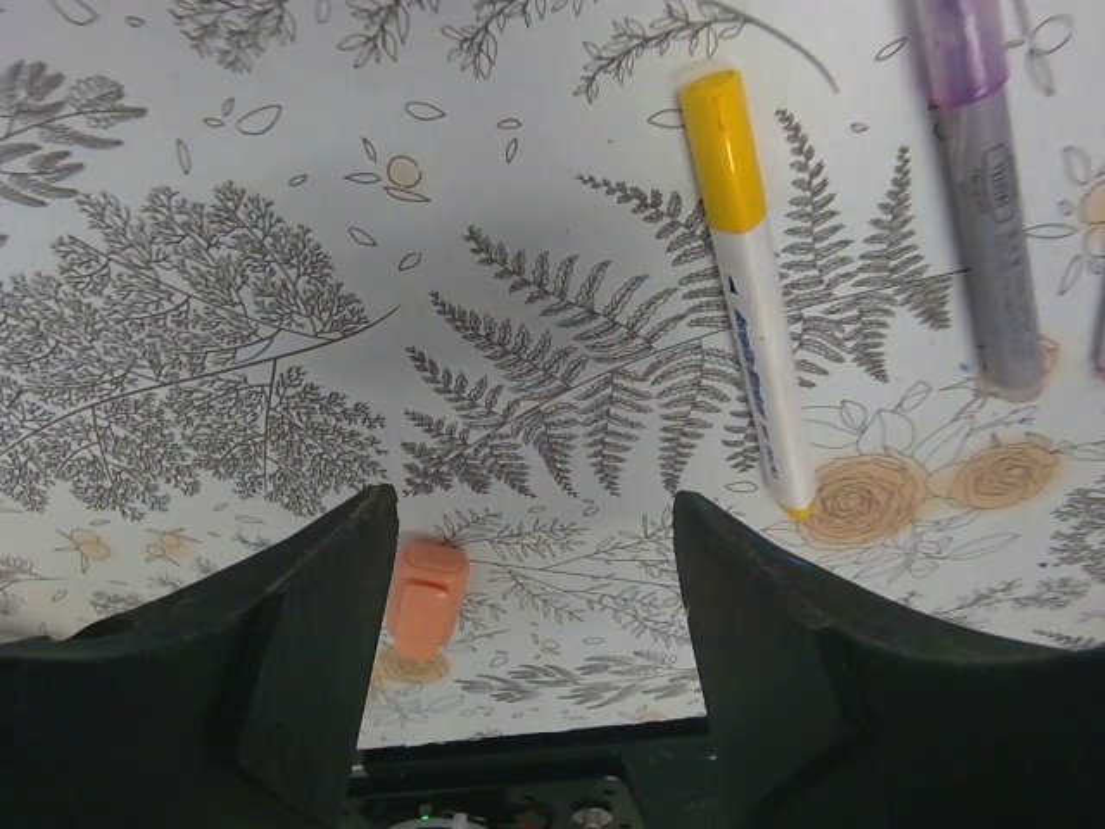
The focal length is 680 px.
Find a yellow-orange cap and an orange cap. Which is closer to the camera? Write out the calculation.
Yellow-orange cap: pixel (715, 104), depth ≈ 13.1 cm
Orange cap: pixel (432, 570), depth ≈ 21.4 cm
Comparison: 13.1 < 21.4
Closer to the camera: yellow-orange cap
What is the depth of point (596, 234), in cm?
15.7
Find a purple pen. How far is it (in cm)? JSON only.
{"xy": [960, 30], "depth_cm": 12.3}
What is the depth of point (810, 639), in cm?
7.4
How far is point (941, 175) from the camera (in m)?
0.145
